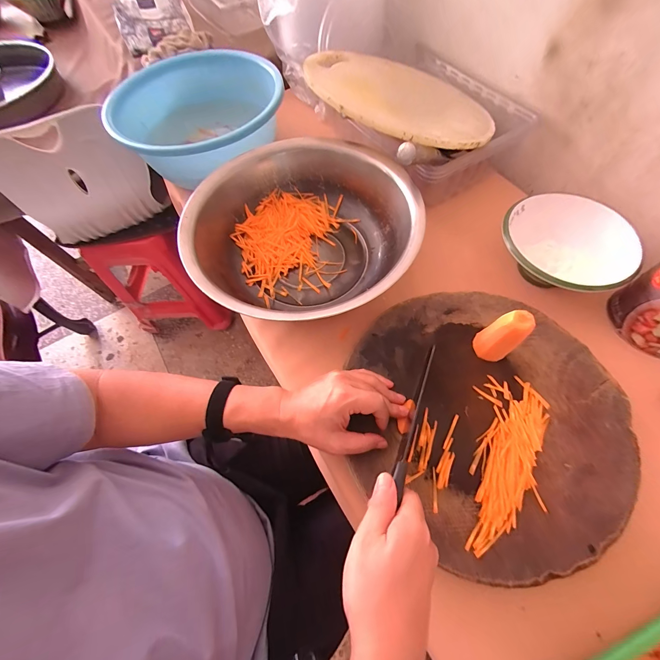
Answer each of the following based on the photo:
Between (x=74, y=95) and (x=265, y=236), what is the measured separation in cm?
95.2

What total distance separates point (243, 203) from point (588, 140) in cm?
61.7

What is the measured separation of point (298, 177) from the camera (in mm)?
584

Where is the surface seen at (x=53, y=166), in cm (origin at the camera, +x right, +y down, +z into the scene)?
(-66.3, -39.2, 71.9)

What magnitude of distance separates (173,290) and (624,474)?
1549 mm

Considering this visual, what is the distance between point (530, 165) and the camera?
60.9cm

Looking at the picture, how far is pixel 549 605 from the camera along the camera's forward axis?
329 millimetres

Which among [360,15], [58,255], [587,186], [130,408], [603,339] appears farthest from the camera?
[58,255]

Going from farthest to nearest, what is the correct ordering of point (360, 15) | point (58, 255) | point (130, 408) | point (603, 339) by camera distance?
1. point (58, 255)
2. point (360, 15)
3. point (603, 339)
4. point (130, 408)

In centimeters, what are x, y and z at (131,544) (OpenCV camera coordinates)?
(-18.6, 20.1, 28.1)

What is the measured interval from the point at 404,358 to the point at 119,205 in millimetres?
889

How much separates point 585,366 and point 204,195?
0.635 meters

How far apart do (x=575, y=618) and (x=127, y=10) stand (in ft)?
4.654

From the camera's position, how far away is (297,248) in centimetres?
55.1

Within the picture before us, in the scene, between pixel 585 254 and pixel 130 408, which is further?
pixel 585 254

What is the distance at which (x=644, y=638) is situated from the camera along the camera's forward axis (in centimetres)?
26.6

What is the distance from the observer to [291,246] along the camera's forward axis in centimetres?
55.0

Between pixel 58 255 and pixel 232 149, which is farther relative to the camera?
pixel 58 255

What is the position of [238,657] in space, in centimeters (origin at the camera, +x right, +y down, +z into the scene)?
(-9.5, 33.8, 30.9)

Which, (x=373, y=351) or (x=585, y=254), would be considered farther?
(x=585, y=254)

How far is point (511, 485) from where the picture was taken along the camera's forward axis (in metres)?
0.337

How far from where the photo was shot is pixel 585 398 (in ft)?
1.265

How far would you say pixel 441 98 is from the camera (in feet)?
1.748
